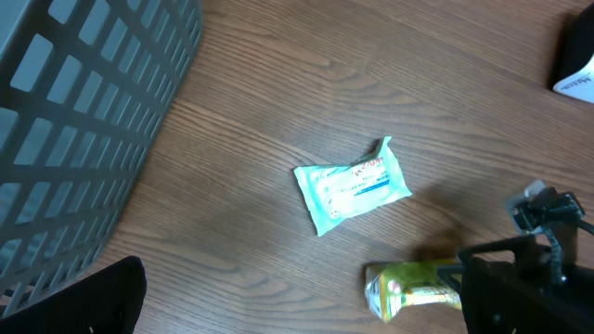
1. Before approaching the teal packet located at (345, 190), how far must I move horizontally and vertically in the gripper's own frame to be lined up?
right by 55 millimeters; down by 106 millimeters
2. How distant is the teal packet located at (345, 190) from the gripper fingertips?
261 millimeters
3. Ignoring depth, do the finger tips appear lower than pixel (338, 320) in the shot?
no
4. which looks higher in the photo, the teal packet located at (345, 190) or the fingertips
the teal packet located at (345, 190)
